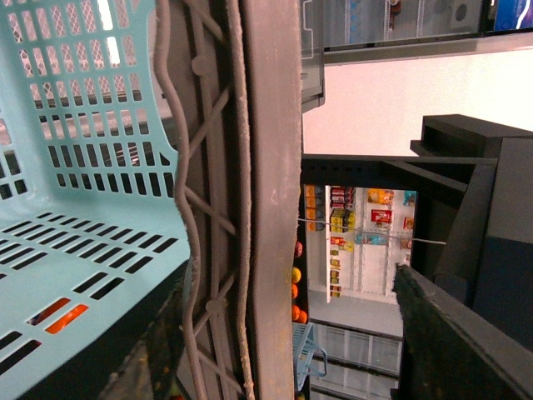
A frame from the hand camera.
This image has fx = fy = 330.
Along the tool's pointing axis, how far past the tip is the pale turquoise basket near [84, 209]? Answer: Looks like 198 millimeters.
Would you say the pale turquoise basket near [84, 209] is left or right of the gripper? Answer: From what I can see, left.
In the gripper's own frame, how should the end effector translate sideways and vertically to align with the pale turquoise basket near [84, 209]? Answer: It's 185 millimeters left and 96 millimeters down.
